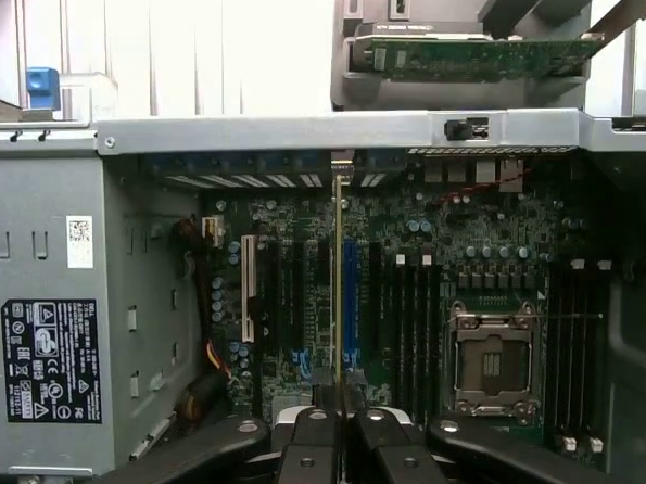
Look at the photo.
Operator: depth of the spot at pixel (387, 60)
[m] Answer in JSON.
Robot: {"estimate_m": 0.305}
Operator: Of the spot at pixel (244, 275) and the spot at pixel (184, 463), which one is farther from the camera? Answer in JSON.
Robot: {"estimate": "spot at pixel (244, 275)"}
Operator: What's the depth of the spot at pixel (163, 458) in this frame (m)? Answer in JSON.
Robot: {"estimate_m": 0.084}
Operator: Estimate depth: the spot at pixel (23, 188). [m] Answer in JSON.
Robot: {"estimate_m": 0.208}
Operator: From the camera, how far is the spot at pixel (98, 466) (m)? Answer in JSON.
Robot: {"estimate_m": 0.215}
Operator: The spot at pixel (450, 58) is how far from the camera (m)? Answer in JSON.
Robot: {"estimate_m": 0.297}
